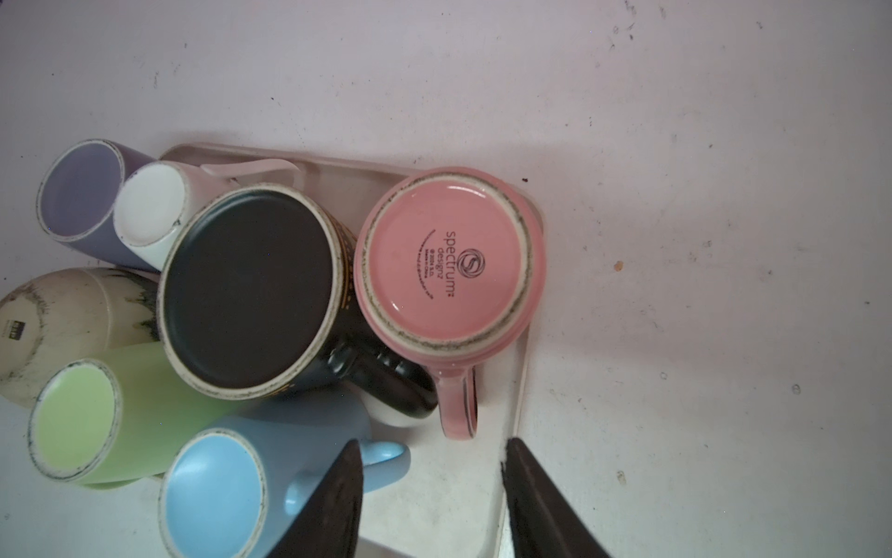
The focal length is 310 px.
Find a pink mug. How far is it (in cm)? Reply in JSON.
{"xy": [450, 245], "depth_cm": 13.6}
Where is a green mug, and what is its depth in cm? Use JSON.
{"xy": [116, 415], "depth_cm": 16.1}
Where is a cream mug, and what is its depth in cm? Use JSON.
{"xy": [165, 192], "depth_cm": 18.6}
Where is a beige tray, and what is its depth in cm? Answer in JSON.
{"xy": [438, 514], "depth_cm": 21.9}
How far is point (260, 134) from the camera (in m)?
0.316
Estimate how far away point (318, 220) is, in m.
0.154
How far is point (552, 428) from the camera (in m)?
0.220
